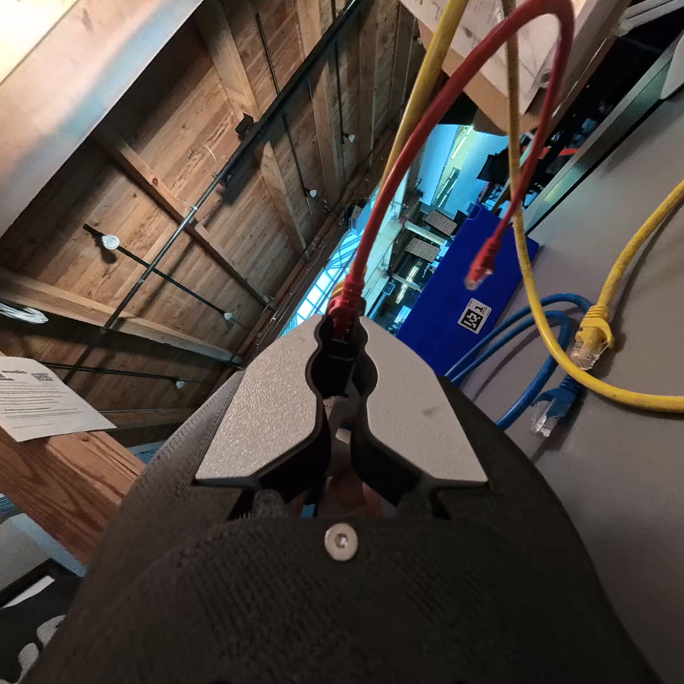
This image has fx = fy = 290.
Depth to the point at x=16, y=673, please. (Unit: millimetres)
228 mm.
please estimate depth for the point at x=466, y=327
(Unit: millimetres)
378 mm.
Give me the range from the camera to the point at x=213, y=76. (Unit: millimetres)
2615 mm.
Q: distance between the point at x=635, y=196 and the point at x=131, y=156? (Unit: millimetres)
2925 mm.
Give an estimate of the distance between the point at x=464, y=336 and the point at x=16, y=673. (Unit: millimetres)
521 mm.
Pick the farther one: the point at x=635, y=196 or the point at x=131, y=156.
The point at x=131, y=156.
